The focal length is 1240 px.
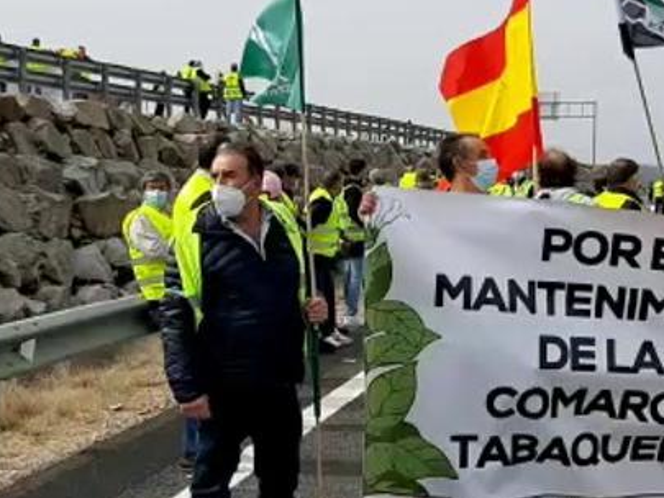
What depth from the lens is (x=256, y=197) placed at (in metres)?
5.10

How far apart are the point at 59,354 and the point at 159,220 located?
134 cm

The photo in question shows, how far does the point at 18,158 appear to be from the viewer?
50.6 ft

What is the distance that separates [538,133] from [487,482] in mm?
2675

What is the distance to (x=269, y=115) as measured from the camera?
29.3 metres

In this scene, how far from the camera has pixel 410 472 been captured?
515cm

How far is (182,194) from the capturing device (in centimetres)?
718

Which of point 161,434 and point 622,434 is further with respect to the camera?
point 161,434

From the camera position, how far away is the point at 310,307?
5.11 metres

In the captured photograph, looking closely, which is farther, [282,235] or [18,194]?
[18,194]

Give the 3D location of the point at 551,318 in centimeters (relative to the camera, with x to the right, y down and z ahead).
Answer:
(93, 30, 523)

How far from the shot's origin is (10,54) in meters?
16.6

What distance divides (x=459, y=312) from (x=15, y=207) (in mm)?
10150

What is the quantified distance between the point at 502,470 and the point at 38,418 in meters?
4.17

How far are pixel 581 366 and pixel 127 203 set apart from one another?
12575mm

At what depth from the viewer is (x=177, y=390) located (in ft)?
16.1

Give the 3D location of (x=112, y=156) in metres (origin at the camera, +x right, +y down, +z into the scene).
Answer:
(-3.29, -1.39, 18.62)

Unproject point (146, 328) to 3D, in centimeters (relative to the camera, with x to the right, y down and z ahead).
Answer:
(-138, 59, 923)

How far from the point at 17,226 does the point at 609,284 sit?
10.3 metres

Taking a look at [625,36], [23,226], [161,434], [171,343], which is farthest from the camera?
[23,226]

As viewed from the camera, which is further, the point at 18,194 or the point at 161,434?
the point at 18,194

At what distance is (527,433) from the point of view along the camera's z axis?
5204mm

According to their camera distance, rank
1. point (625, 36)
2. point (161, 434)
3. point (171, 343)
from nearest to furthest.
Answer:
point (171, 343), point (625, 36), point (161, 434)
